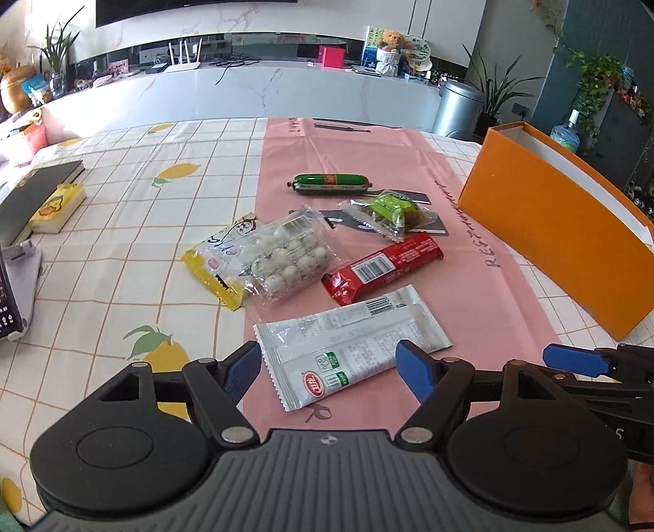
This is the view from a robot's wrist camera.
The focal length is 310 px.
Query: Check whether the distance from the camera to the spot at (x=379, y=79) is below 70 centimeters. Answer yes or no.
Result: No.
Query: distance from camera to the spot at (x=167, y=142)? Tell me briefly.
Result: Roughly 38.7 centimeters from the viewpoint.
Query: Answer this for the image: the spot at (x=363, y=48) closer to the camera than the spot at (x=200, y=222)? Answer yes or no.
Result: No.
